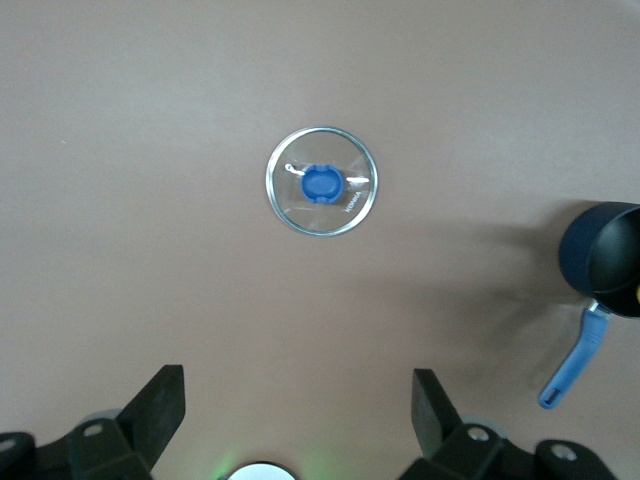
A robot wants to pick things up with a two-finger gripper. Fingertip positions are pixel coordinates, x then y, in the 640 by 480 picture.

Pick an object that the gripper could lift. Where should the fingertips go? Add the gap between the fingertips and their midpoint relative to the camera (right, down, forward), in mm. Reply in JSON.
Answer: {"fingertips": [[297, 171], [345, 196]], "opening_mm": 82, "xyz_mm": [-2, -92, 591]}

